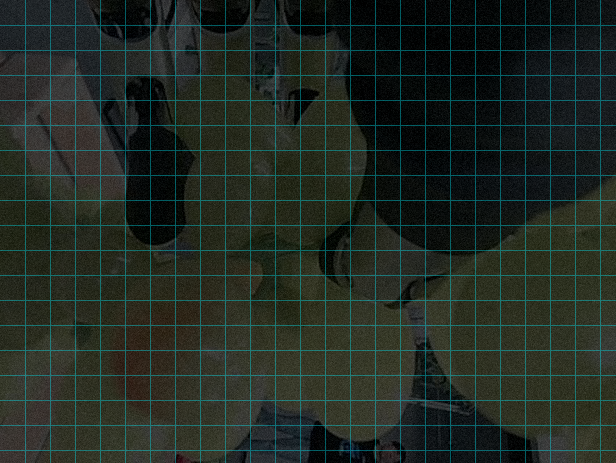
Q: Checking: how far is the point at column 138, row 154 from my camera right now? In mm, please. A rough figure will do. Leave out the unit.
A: 123
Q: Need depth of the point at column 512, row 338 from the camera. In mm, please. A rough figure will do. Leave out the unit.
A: 90
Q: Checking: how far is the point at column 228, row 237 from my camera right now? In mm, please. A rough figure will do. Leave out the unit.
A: 111
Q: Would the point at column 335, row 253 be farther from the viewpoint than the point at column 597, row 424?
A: yes
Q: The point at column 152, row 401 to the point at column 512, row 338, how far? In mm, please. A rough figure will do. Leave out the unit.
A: 72
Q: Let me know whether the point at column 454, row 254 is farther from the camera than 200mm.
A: no
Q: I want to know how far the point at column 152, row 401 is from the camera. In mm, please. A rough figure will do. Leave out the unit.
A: 89
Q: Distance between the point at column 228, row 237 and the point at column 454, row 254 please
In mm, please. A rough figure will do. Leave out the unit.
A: 54
